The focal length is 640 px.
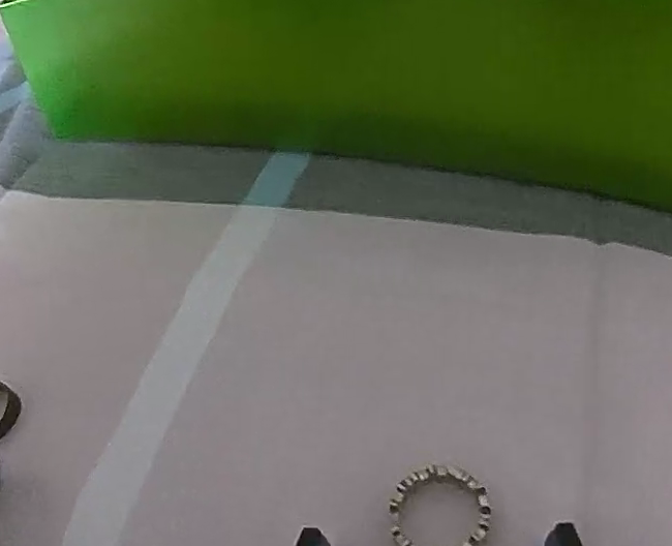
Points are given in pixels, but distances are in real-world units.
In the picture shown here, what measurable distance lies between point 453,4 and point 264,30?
0.199 ft

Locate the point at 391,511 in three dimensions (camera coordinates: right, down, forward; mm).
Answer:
(11, 51, 129)

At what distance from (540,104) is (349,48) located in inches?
2.27

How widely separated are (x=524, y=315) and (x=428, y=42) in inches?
3.20

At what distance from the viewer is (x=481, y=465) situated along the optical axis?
0.13 meters

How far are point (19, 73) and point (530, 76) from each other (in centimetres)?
31.4

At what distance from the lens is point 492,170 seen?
0.20 metres

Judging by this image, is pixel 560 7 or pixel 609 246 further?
pixel 609 246

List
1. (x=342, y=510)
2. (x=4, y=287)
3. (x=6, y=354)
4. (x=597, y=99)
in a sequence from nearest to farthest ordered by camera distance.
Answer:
(x=342, y=510) → (x=597, y=99) → (x=6, y=354) → (x=4, y=287)

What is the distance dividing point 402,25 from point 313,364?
0.10 m

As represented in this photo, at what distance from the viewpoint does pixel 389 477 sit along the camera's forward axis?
0.444ft

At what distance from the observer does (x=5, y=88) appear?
33.2cm

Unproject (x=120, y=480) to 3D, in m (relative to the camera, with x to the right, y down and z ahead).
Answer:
(-0.055, 0.049, 0.146)

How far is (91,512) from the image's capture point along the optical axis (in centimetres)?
14.1

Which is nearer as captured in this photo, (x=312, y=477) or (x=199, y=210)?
(x=312, y=477)

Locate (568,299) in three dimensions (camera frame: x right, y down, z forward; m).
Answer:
(0.061, 0.006, 0.161)

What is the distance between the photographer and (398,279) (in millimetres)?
176

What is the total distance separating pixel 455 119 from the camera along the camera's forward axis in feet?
0.62

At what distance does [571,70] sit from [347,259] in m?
0.08

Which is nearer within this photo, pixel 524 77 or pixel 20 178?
pixel 524 77

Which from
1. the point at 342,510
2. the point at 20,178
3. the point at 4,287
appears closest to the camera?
the point at 342,510

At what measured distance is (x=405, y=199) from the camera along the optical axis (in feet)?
0.65

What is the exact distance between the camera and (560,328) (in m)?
0.15
